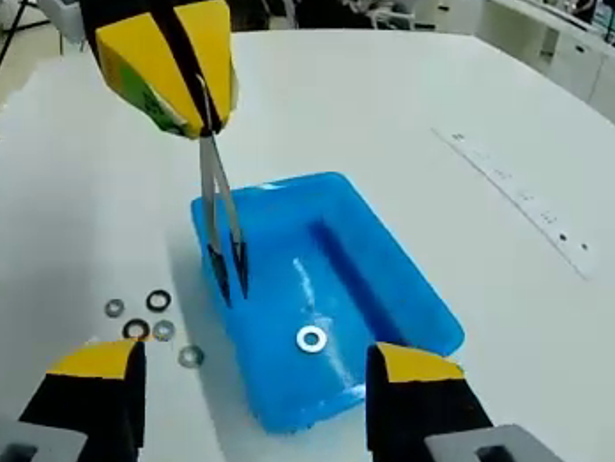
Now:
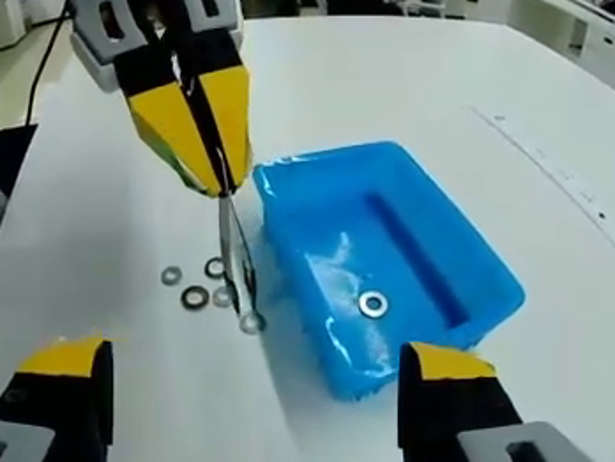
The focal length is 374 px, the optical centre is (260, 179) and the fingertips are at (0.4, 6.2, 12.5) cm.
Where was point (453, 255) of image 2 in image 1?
[394, 291]
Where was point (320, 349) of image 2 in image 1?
[255, 384]
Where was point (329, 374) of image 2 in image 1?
[263, 409]
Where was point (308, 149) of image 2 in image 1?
[255, 181]
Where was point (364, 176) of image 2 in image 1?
[309, 208]
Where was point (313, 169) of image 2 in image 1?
[260, 201]
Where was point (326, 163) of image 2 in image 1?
[273, 195]
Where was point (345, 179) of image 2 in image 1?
[290, 212]
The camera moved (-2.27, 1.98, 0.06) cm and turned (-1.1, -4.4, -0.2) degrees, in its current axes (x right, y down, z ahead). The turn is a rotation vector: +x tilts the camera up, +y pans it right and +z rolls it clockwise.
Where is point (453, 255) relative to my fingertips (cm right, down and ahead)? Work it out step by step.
Match in image 1: (394, 291)
Lens distortion: significant, but it mostly cancels in the depth
Corrected for the turn = (394, 291) rotated by (1.1, 4.4, 0.2) degrees = (426, 287)
Shift in y = 287 - 255 = 32 px
Pixels from centre = 287 - 179 = 108 px
Depth = (focal length * move down - pixels from centre * move ahead) / shift = (374 * 1.98 - 108 * 0.06) / 32 = (740.52 - 6.48) / 32 = 734.04 / 32 = 22.9 cm
Right of the camera ~ 13.2 cm
Down from the camera ~ 5.2 cm
Offset = (right, down, depth) - fingertips = (13.2, 5.2, 22.9) - (0.4, 6.2, 12.5) = (12.8, -1.0, 10.4) cm
Would closing now pinch that exact spot? no
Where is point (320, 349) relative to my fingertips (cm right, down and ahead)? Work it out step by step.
Match in image 1: (255, 384)
Lens distortion: too large to triangulate
Depth by eye ~ 19.3 cm
Right of the camera ~ 3.4 cm
Down from the camera ~ 9.5 cm
Offset = (right, down, depth) - fingertips = (3.4, 9.5, 19.3) - (0.4, 6.2, 12.5) = (3.0, 3.3, 6.8) cm
Would closing now pinch that exact spot? no
